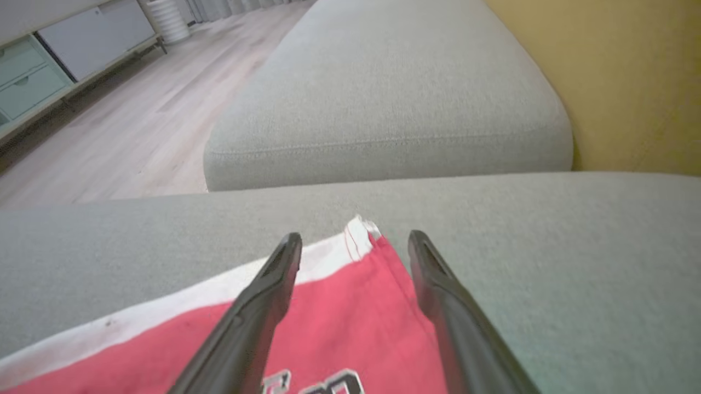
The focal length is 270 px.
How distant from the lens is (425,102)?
1.176 feet

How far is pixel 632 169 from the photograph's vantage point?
299 mm

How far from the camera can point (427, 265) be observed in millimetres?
88

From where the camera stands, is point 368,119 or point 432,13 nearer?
point 368,119

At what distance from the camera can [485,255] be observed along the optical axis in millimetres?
176

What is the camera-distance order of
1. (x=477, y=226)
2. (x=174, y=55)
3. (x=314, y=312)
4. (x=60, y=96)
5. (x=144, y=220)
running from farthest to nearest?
1. (x=174, y=55)
2. (x=60, y=96)
3. (x=144, y=220)
4. (x=477, y=226)
5. (x=314, y=312)

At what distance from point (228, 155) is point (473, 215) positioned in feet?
1.167

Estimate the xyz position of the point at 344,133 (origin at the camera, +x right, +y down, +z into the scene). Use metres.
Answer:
(-0.008, -0.116, 0.366)

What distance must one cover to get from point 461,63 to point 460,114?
0.422 ft

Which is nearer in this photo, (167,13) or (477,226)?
(477,226)

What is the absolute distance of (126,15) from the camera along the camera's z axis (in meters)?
1.963

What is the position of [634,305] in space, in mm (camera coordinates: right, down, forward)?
(157, 48, 141)

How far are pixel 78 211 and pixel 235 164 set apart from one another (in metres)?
0.191

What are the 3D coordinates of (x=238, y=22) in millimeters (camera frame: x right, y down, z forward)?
(-1134, -1983, 2661)

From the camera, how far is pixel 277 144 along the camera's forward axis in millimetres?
387

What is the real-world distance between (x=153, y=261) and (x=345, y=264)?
0.161 meters

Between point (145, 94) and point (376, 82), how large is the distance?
2.009 metres

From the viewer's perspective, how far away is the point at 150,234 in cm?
24.3

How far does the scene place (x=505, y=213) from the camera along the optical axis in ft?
0.661

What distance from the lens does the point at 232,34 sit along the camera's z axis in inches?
91.95

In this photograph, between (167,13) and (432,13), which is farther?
(167,13)

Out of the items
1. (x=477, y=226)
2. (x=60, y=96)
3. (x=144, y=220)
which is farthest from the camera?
(x=60, y=96)

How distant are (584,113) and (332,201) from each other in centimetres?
36.2
